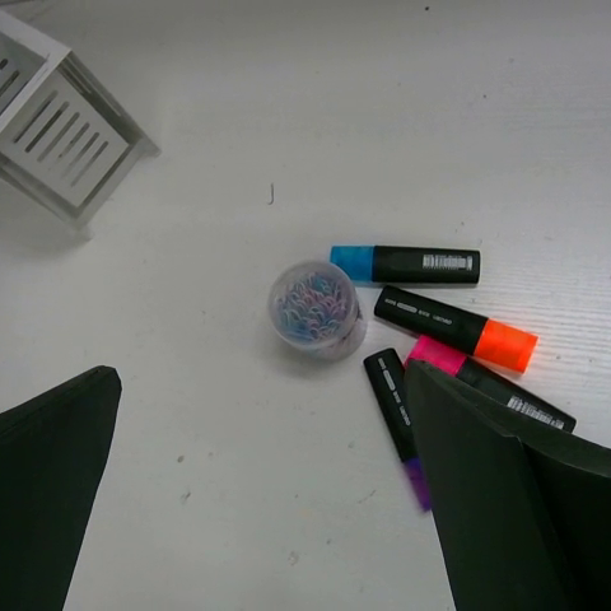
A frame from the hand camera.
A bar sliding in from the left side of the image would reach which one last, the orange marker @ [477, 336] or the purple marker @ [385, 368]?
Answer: The orange marker.
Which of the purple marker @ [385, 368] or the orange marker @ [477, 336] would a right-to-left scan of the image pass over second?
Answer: The purple marker.
